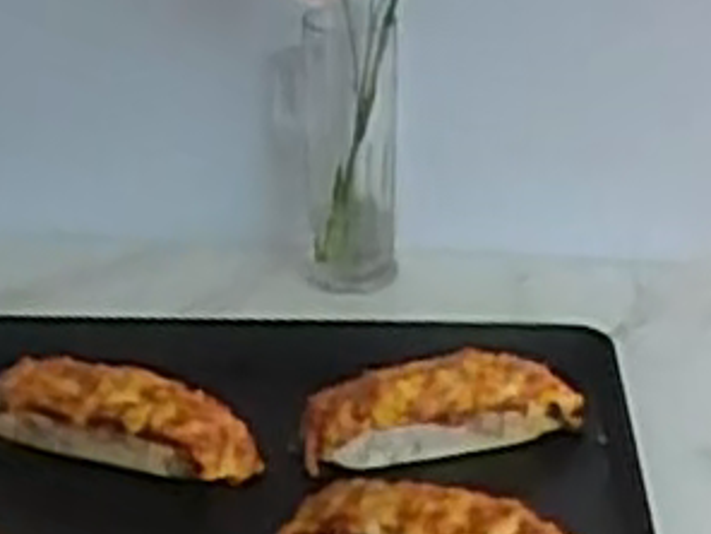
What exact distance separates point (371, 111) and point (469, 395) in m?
0.319

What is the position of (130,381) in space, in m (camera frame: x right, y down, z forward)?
(-0.153, 0.078, 1.084)

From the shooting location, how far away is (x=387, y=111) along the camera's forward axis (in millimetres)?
1321

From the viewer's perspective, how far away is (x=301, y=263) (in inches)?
54.08

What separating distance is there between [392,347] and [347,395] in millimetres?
115

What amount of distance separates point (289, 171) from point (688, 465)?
41.9cm

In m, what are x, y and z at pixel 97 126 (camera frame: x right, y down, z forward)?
(-0.225, -0.123, 1.374)

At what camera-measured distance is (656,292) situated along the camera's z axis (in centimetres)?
136.6

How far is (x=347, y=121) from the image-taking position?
1.307 metres

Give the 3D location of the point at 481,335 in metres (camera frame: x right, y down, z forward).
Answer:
(0.097, 0.052, 1.199)

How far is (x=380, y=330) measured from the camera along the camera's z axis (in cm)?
121.5

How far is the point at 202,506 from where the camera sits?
42.52 inches

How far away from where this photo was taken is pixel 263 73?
1324 mm

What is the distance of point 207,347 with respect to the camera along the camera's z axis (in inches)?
49.17

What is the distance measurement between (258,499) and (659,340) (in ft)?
1.173

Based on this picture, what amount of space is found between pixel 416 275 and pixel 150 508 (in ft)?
1.224

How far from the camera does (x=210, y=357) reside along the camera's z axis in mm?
1248
